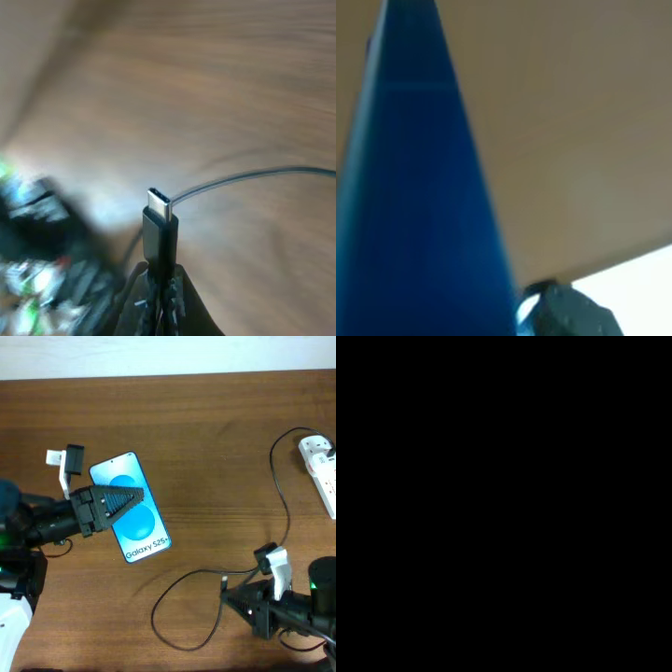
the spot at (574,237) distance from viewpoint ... 37.4 inches
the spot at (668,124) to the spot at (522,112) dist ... 9.9 inches
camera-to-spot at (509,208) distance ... 37.2 inches
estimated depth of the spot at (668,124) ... 36.2 inches
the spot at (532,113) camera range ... 36.2 inches
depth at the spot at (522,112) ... 36.2 inches
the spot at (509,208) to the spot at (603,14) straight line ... 15.1 inches
